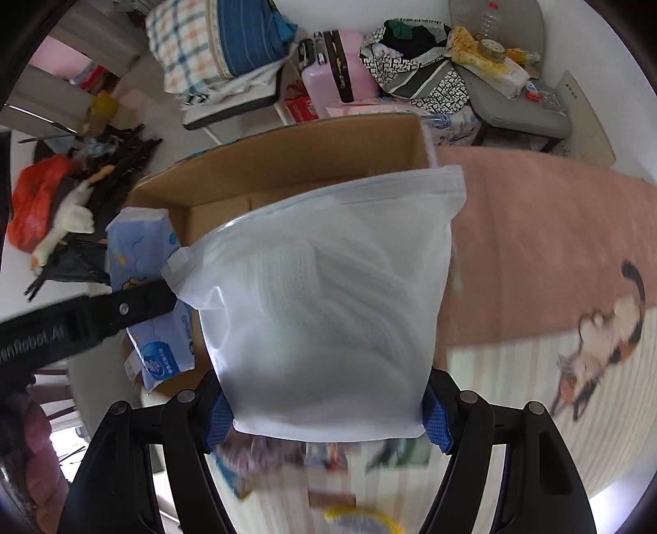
distance from camera to the white zip bag at pixel (329,304)?
=> Approximately 83 mm
Camera-to-pink mat at pixel (534,247) range?
=> Approximately 214 mm
Depth reading at pixel (286,152)?
=> Approximately 222 mm
camera to pixel (249,379) longer than camera to pixel (530,327)?
=> No
Range to pixel (351,149)?
=> Approximately 221 mm
Which of pixel (400,427) and pixel (396,99) is the camera farther from?
=> Pixel (396,99)
